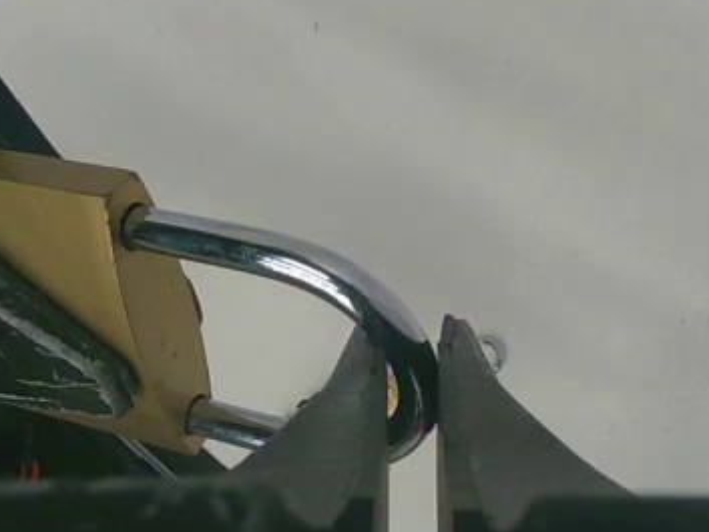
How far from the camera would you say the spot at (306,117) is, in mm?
It's about 510 millimetres away.
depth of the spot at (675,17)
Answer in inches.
16.2 inches or so.
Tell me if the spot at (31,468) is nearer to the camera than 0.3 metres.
No.
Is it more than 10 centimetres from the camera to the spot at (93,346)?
Yes.
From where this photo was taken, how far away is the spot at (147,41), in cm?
The depth is 57.8 centimetres.
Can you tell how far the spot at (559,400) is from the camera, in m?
0.419 metres.
